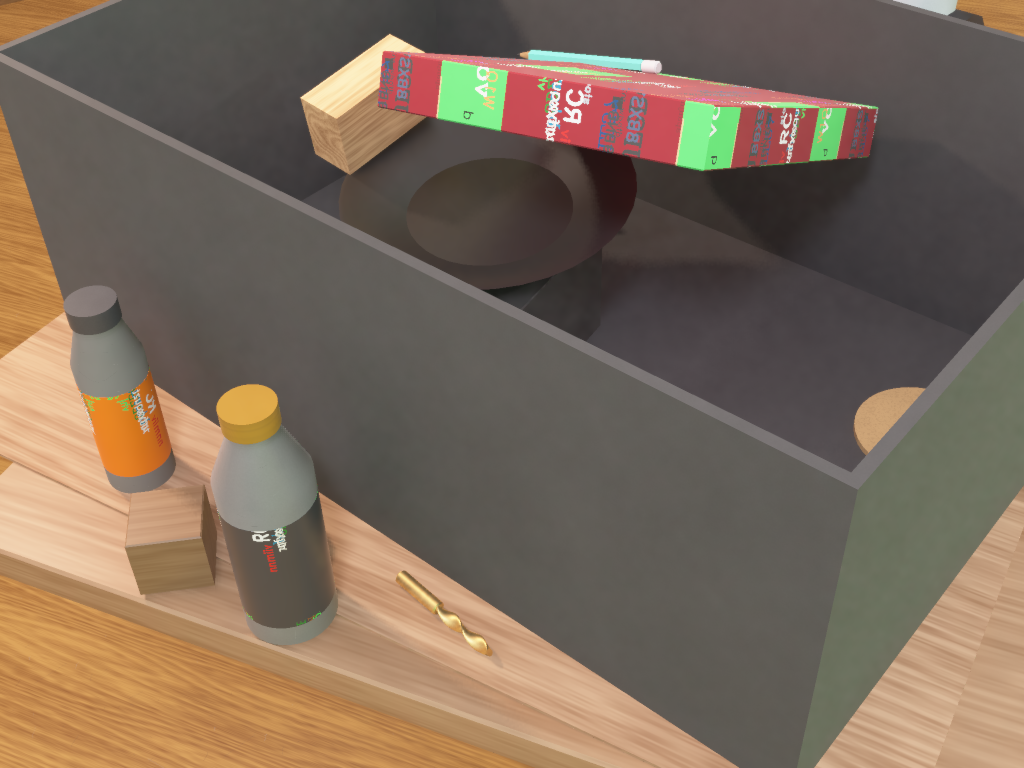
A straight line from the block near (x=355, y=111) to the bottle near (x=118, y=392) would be 24.0 centimetres long.
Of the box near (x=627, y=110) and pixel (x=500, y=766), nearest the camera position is the box near (x=627, y=110).
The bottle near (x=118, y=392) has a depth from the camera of 74.3 centimetres.
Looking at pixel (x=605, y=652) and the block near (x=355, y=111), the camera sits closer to pixel (x=605, y=652).
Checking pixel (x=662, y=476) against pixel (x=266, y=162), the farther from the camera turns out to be pixel (x=266, y=162).
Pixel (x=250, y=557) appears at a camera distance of 65.8 centimetres.
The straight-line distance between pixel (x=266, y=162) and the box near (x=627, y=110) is 42.9 centimetres.
